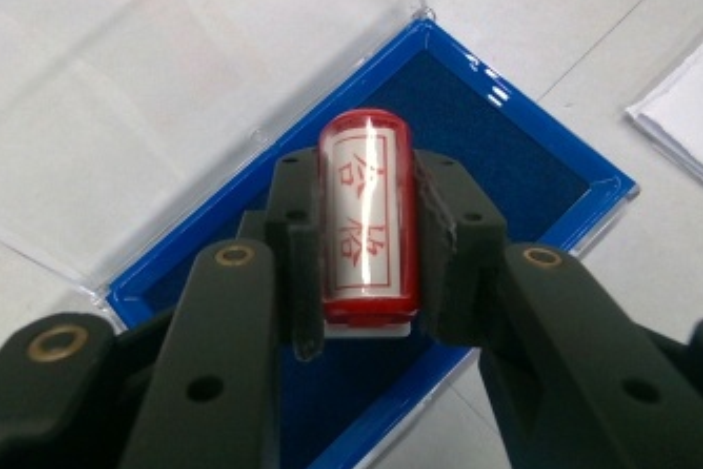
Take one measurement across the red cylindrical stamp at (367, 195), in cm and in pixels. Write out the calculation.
True size ≈ 4.9 cm
Edges: (365, 110), (371, 326)
Size in the image = √((371 − 365)² + (326 − 110)²) = 216 px
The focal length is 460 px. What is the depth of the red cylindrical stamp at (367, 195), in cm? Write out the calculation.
Depth = focal length × true size / size in the image = 460 × 4.9 / 216 = 10.4 cm
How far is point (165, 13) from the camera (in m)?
0.178
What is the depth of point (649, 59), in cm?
15.3
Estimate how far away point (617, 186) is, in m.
0.126
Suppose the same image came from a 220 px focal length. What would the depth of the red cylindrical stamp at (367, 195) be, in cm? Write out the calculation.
Depth = focal length × true size / size in the image = 220 × 4.9 / 216 = 5.0 cm
